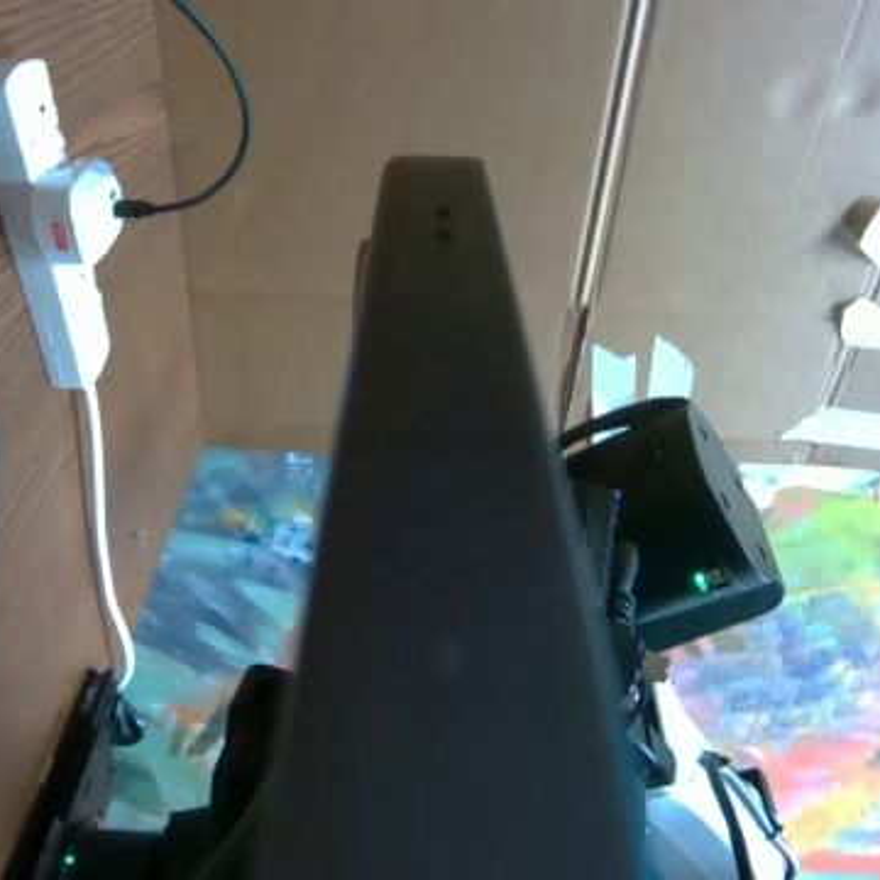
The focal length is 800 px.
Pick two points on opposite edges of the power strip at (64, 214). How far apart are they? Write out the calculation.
True span ~ 19.8 cm
Edge pixels: (18, 61), (107, 358)
Span in the image = sqrt((107 - 18)**2 + (358 - 61)**2) = 310 px
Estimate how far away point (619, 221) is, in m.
0.821
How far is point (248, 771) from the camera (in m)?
0.178
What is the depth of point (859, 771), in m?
1.369
